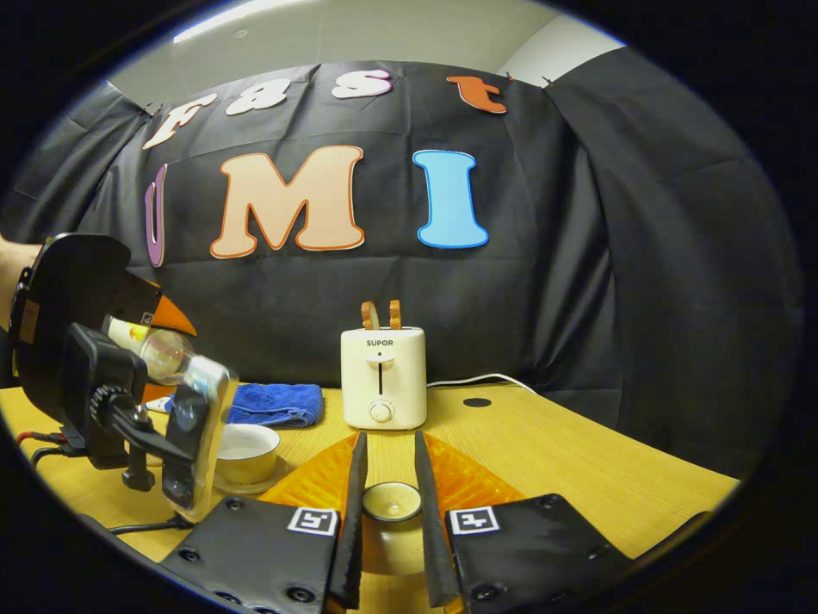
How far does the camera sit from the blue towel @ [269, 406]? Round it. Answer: 42 cm.
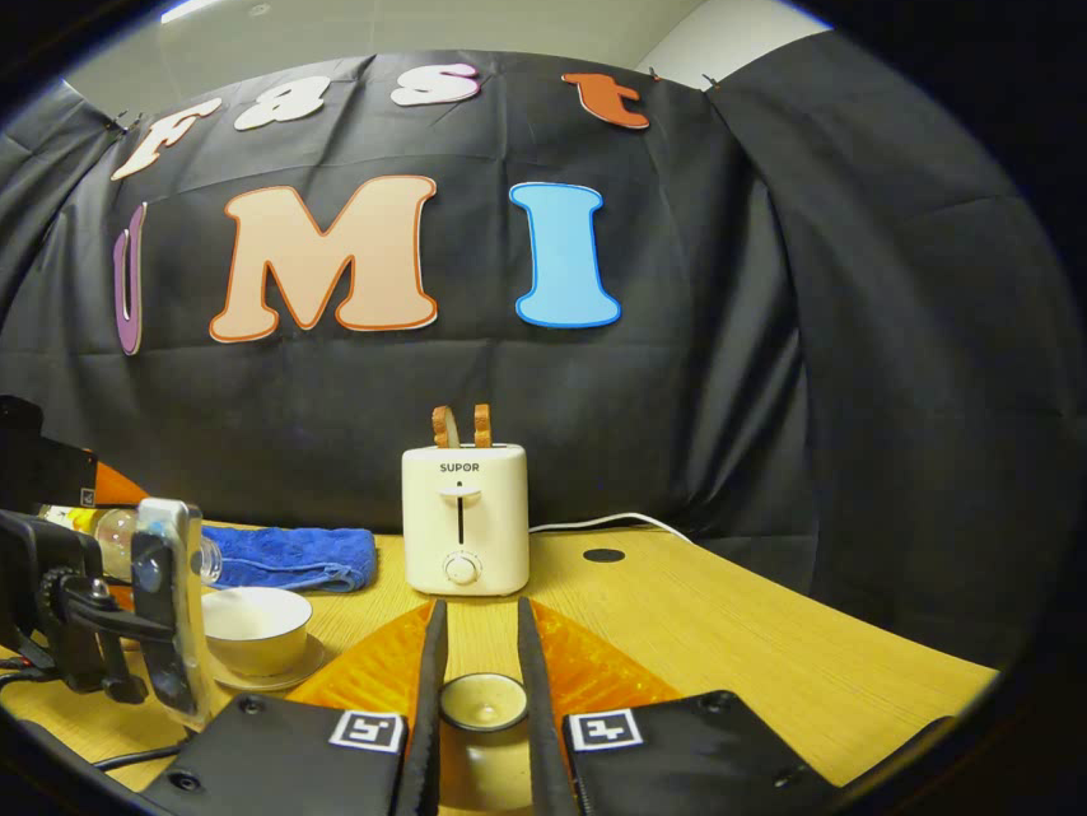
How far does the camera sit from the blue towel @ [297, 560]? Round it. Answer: 41 cm.
